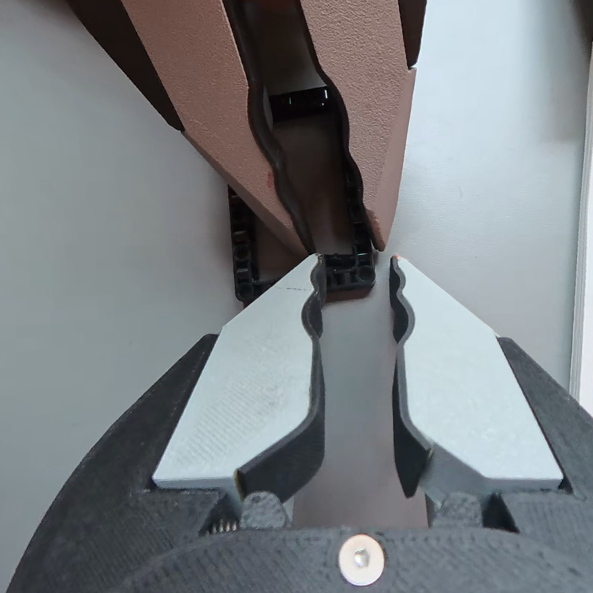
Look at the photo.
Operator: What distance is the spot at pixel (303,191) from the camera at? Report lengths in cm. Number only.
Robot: 16.6
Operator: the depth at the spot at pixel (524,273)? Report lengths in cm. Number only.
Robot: 13.7
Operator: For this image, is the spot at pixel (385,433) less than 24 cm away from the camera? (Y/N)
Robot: Y
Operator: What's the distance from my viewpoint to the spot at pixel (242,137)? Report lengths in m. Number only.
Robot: 0.122
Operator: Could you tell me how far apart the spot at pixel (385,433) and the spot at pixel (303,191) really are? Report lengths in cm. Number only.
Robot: 10.5
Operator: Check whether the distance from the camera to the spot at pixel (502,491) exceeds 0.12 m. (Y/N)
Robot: N
